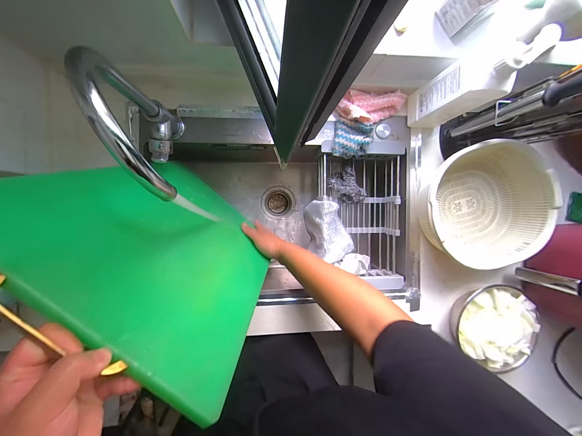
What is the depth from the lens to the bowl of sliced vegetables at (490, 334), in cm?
61.4
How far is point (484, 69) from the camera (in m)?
0.451
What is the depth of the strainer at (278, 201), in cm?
83.4
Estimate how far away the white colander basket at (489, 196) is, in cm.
58.7
